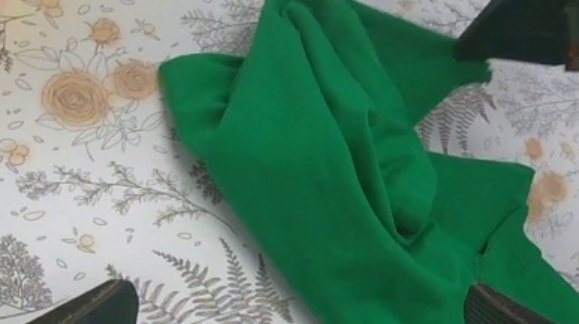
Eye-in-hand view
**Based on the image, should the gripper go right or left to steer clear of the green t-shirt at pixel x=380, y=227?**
left

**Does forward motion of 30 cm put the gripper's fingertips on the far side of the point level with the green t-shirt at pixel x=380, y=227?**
yes

